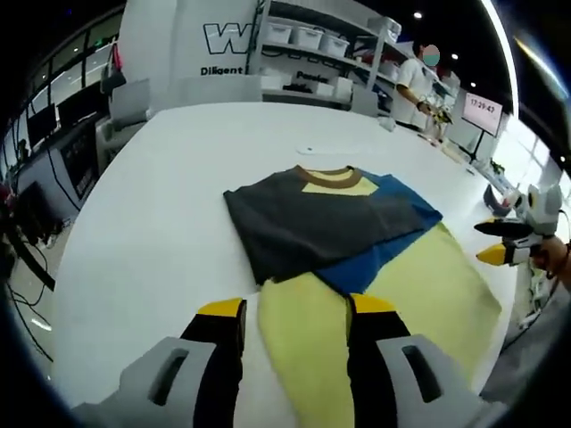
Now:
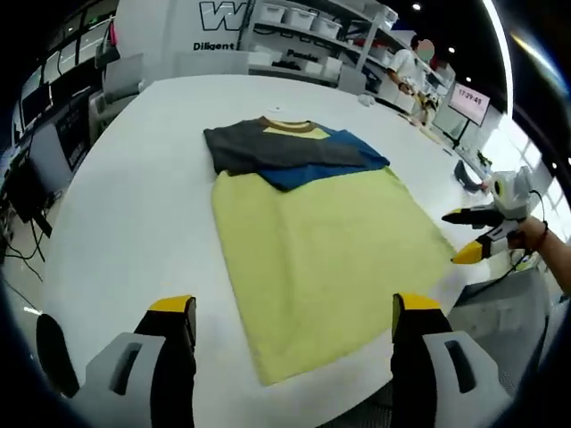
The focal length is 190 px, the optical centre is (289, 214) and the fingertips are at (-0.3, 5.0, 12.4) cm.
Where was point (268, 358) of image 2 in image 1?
out of view
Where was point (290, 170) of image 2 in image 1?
[353, 261]
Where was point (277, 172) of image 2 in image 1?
[338, 268]
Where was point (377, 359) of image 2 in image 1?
out of view
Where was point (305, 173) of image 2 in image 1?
[372, 262]
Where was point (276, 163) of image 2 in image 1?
[336, 254]
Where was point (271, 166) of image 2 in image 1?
[331, 260]
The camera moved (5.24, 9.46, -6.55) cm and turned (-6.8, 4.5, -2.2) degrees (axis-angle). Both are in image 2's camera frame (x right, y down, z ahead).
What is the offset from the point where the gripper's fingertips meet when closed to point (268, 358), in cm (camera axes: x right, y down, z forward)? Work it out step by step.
Same point in image 1: out of view, so can't triangulate
Depth by eye: about 12.0 cm
Right of the camera: about -1.7 cm
Down from the camera: about 11.7 cm
From the fingertips = (right, down, depth) - fingertips = (-1.7, 11.7, 12.0) - (-0.3, 5.0, 12.4) = (-1.4, 6.7, -0.4) cm
Is that point where the fingertips would close? no
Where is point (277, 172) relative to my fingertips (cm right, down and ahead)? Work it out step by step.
Same point in image 1: (338, 268)
Lens distortion: small
With the camera's turn undone = (338, 268) rotated by (6.8, -4.5, 2.2) degrees = (320, 245)
Parallax in y = 245 - 172 = 73 px
Pixels from centre = 245 - 214 = 31 px
Depth = (focal length * move down - pixels from centre * move ahead) / parallax = (190 * 9.46 - 31 * (-6.55)) / 73 = (1797.4 - (-203.05)) / 73 = 2000.45 / 73 = 27.4 cm
Right of the camera: about -1.9 cm
Down from the camera: about -6.1 cm
From the fingertips = (right, down, depth) - fingertips = (-1.9, -6.1, 27.4) - (-0.3, 5.0, 12.4) = (-1.6, -11.1, 15.0) cm
Is that point where the fingertips would close? no
